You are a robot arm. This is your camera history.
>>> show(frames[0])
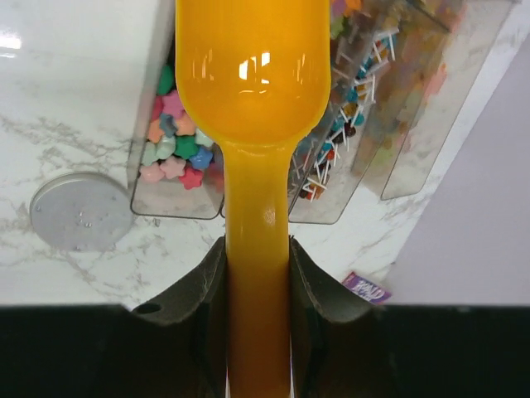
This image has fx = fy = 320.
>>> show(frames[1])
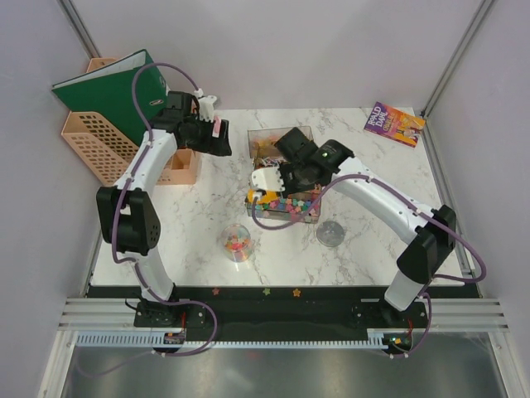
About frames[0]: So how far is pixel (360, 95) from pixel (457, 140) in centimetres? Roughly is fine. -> About 26 centimetres.
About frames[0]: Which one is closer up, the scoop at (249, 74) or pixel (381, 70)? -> The scoop at (249, 74).
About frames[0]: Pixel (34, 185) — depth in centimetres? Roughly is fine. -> About 28 centimetres.
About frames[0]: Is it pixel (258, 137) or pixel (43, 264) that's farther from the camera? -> Pixel (43, 264) is farther.
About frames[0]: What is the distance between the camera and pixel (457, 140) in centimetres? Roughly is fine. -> Its depth is about 51 centimetres.
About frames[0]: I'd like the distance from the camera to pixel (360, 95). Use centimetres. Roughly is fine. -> Maybe 35 centimetres.
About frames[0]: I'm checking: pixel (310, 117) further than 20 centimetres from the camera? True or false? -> false
